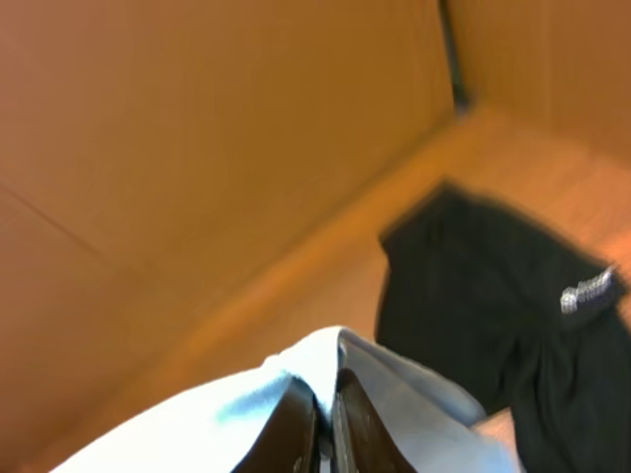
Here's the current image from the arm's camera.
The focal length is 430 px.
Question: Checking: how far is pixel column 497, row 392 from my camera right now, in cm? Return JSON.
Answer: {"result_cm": 52.0}

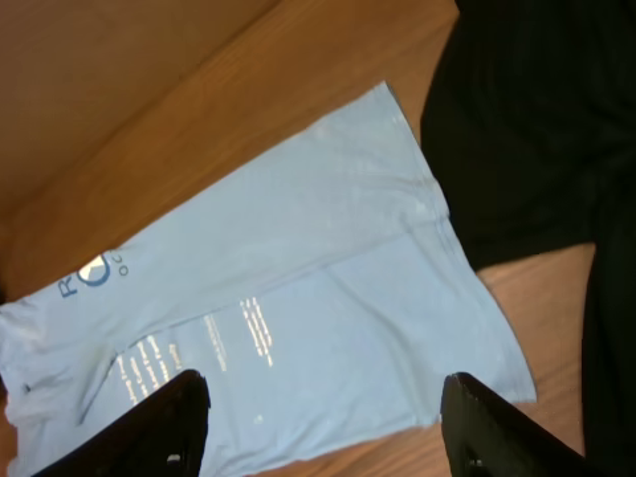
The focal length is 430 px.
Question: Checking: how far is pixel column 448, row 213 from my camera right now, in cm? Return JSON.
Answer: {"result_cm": 44.2}

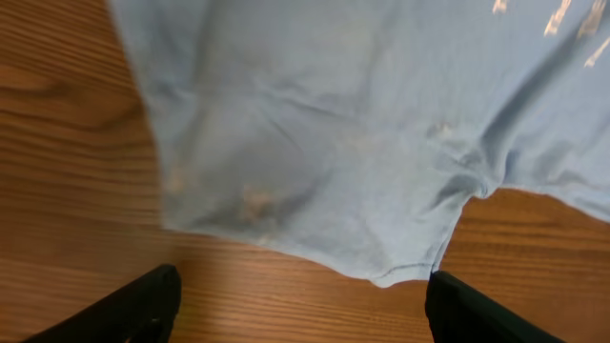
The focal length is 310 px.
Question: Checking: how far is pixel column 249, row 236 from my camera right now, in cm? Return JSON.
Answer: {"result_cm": 20.9}

